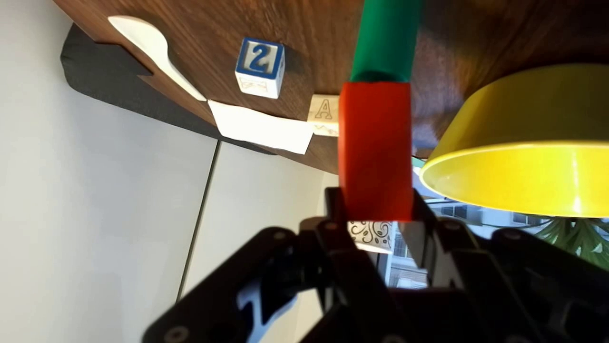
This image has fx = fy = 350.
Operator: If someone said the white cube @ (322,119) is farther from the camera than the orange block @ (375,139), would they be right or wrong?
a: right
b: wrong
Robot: a
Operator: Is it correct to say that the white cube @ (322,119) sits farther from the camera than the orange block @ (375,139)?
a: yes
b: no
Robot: a
